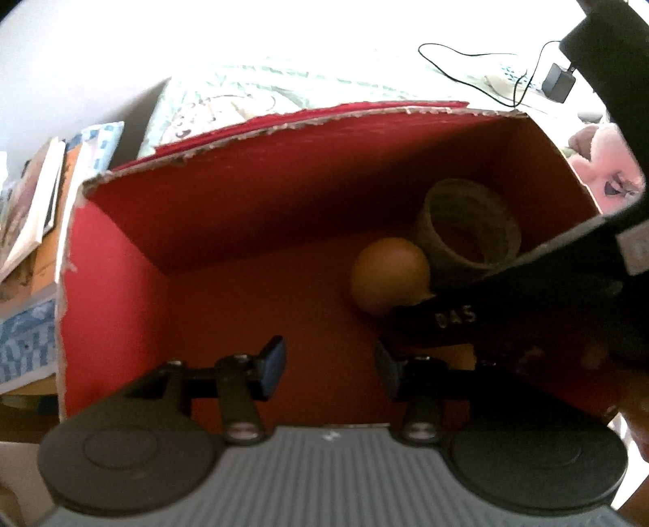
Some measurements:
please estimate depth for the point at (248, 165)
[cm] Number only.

15.0

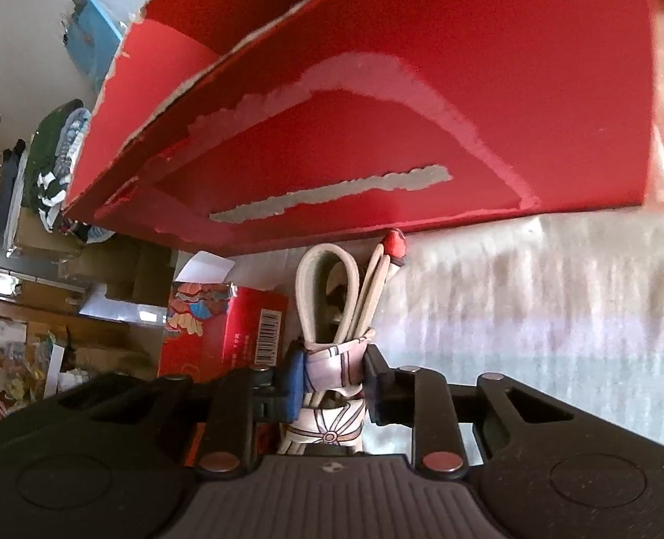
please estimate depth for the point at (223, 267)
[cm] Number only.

26.3

